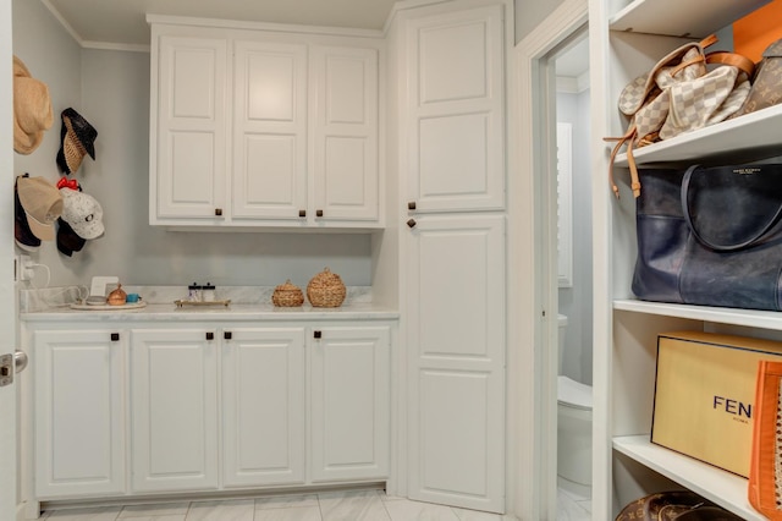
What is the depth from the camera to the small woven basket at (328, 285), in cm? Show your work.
Opposite edges: (326, 268), (326, 308)
Real size across the line of sight ≈ 22.1 cm
Apparent size = 308 − 268 = 40 px
Focal length ≈ 520 px
Depth = focal length × real size / apparent size = 520 × 22.1 / 40 = 287.3 cm
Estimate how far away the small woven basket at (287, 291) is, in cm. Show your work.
Opposite edges: (271, 296), (304, 296)
Real size across the line of sight ≈ 18.3 cm
Apparent size = 304 − 271 = 33 px
Depth = focal length × real size / apparent size = 520 × 18.3 / 33 = 288.4 cm
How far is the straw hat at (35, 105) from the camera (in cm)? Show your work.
Opposite edges: (20, 59), (21, 154)
Real size across the line of sight ≈ 37.2 cm
Apparent size = √((21 − 20)² + (154 − 59)²) = 95 px
Depth = focal length × real size / apparent size = 520 × 37.2 / 95 = 203.6 cm
